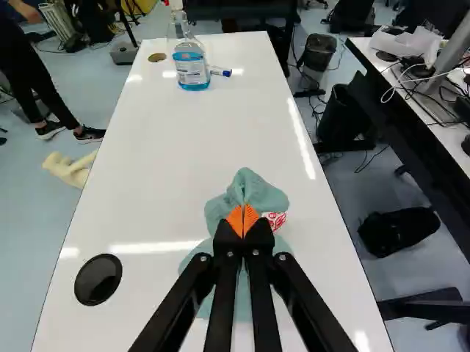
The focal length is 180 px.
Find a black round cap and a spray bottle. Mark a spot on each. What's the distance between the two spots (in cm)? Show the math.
Black round cap: pixel (98, 279), depth ≈ 32.7 cm
Spray bottle: pixel (192, 61), depth ≈ 53.9 cm
Offset across the image ≈ 57.3 cm
Depth offset = 53.9 - 32.7 = 21.2 cm
Total distance = sqrt(offset across the image^2 + depth offset^2) = sqrt(57.3^2 + 21.2^2) = 61.1 cm
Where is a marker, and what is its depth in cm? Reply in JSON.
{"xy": [221, 71], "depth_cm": 66.4}
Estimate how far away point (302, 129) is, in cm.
51.9
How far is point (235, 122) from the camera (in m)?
0.536
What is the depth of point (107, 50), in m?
2.375
